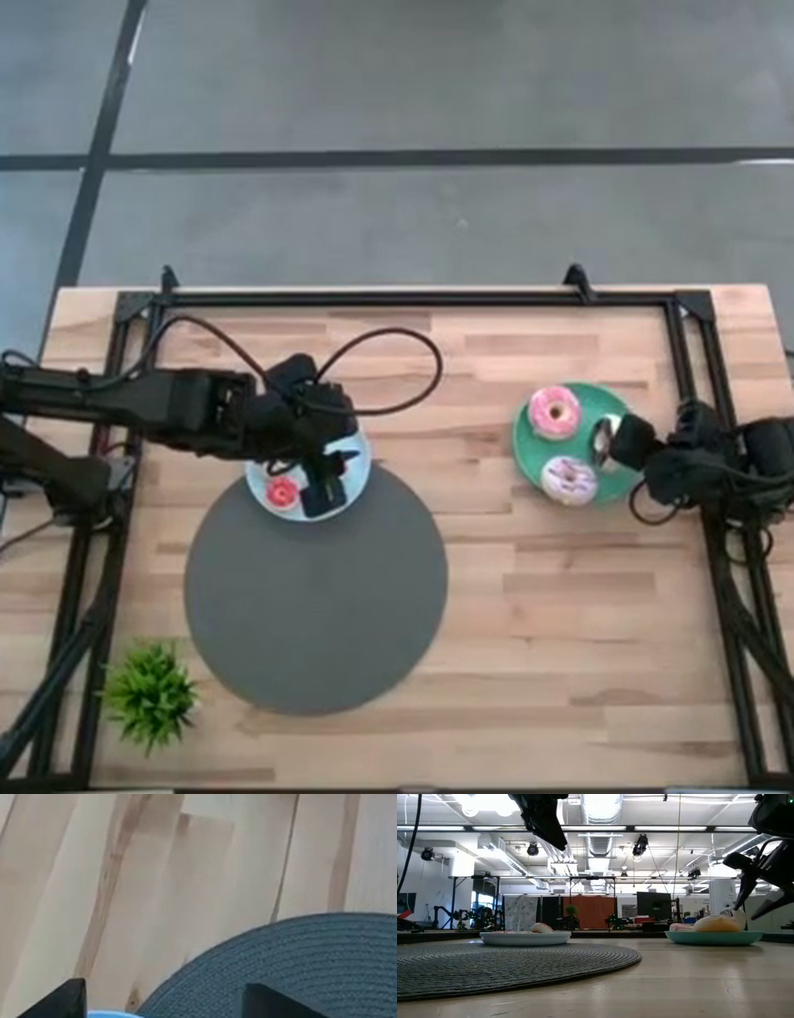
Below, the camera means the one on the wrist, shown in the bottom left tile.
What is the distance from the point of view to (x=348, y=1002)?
302 mm

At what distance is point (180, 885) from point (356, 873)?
125 millimetres

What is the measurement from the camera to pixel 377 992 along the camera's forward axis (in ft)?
0.998

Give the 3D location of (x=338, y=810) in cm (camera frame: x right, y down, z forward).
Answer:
(10.3, -7.1, 35.6)

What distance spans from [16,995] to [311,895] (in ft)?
0.730

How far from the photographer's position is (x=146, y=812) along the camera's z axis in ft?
1.176

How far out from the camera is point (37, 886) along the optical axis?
33.6 centimetres

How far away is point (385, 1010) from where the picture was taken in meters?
0.300

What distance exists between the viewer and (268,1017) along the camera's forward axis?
9.4 cm

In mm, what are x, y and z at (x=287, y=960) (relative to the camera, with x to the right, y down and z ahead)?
(59, 37, 312)

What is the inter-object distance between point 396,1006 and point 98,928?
20.5 cm

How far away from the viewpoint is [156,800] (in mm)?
363

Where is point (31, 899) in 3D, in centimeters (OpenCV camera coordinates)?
(-13.1, -0.6, 33.2)

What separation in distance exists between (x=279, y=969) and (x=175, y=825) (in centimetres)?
13.6

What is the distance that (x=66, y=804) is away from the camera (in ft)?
1.190

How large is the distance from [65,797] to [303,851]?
0.641 feet

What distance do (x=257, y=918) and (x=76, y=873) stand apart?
0.141 m

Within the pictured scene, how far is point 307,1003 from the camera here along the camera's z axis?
0.301 m
